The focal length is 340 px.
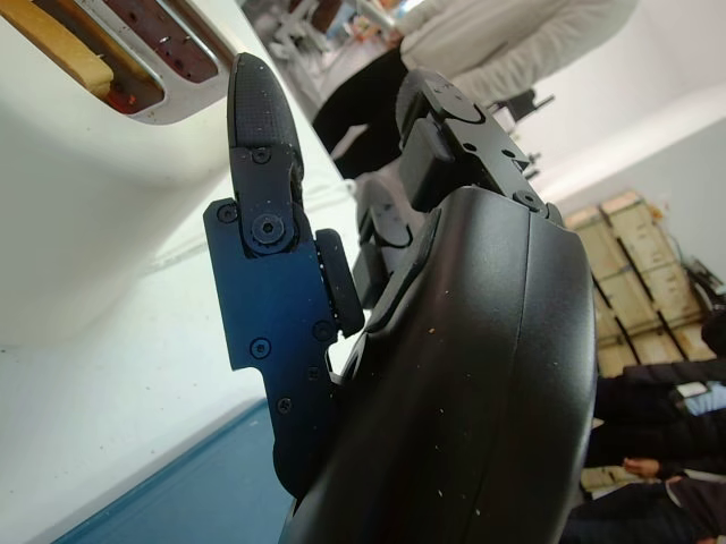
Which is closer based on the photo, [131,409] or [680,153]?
[131,409]

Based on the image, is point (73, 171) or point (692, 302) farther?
point (692, 302)

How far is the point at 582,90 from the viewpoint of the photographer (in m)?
2.970

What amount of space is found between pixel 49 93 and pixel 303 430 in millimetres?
99

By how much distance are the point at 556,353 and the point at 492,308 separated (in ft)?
0.044

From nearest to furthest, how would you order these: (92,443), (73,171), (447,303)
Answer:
1. (447,303)
2. (73,171)
3. (92,443)

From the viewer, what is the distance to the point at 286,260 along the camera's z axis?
0.077 meters

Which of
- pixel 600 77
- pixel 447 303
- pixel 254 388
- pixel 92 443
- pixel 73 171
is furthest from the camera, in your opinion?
pixel 600 77

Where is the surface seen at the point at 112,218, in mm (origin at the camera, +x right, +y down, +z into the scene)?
(-77, -16, 110)

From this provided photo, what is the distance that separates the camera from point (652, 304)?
7.972 ft

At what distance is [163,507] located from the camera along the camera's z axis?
0.628ft

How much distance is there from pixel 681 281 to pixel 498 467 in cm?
321.7

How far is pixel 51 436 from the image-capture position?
169 mm

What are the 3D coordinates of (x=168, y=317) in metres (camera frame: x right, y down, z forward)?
(-0.130, 0.037, 0.243)

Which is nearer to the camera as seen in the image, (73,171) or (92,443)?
(73,171)

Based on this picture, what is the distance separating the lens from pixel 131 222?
4.55 inches

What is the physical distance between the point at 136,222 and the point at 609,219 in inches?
123.15

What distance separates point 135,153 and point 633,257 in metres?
3.167

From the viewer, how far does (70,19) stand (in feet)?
0.370

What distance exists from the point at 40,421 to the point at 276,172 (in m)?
0.193

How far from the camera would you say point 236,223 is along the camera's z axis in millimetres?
78

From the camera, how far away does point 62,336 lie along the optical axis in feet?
0.604

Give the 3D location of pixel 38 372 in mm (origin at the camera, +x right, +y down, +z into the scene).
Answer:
(-164, 56, 176)
